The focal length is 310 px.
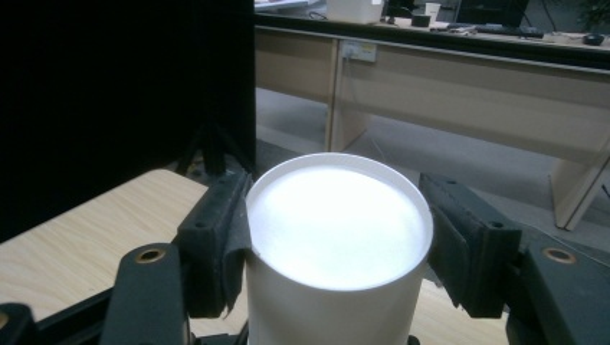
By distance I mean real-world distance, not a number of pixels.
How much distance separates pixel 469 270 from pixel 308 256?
0.038 meters

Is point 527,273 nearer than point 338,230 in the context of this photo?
Yes

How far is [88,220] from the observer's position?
42.2cm

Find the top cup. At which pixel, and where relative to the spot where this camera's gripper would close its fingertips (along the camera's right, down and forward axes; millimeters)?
[338, 232], offset (0, 10, -28)

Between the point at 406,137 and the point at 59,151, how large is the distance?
1833mm

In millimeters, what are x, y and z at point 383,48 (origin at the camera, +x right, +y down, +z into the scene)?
(375, -593, 1486)

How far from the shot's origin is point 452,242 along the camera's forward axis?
0.080 m

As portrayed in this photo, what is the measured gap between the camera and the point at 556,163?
1.747 metres

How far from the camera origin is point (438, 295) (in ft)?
1.088

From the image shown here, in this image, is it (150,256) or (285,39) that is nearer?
(150,256)

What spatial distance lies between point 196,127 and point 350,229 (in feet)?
4.230

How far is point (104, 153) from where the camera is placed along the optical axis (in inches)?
39.84

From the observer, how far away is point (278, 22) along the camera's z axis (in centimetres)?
116.2

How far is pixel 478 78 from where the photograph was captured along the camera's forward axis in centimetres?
128.4

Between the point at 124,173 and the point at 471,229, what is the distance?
1.233 meters

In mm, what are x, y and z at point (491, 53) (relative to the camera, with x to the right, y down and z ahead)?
(505, -322, 841)

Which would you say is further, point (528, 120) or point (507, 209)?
point (507, 209)

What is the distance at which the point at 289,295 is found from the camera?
73mm
